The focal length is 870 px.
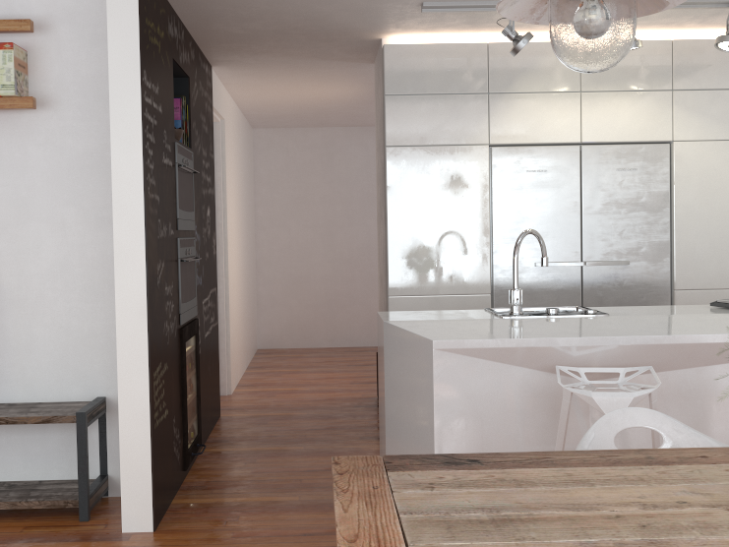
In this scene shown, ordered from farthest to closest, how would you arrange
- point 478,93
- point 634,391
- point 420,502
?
point 478,93 > point 634,391 > point 420,502

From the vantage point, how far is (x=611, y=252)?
542 centimetres

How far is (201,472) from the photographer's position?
15.7ft

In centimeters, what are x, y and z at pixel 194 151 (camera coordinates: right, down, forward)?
(-103, -73, 524)

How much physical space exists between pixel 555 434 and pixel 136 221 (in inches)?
78.1

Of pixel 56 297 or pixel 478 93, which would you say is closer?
pixel 56 297

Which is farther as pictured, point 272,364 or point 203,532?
point 272,364

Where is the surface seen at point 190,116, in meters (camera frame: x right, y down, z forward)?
(-1.03, -0.93, 5.12)

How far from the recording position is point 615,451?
2237mm

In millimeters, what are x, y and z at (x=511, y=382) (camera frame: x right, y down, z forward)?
(587, 436, 3523)

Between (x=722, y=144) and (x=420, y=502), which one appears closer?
(x=420, y=502)

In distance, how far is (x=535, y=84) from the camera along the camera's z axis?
5337 mm

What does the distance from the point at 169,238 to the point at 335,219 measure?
18.5 ft

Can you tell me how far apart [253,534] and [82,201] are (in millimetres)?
1822

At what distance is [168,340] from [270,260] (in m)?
5.66

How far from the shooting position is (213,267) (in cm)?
607

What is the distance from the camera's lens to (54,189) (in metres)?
4.28

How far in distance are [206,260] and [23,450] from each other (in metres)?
1.79

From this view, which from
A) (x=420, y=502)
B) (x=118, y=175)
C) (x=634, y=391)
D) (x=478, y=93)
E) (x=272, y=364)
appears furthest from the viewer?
(x=272, y=364)

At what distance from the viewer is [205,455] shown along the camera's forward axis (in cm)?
515

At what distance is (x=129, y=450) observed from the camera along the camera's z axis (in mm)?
3814

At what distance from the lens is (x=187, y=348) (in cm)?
479

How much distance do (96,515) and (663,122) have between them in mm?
3935
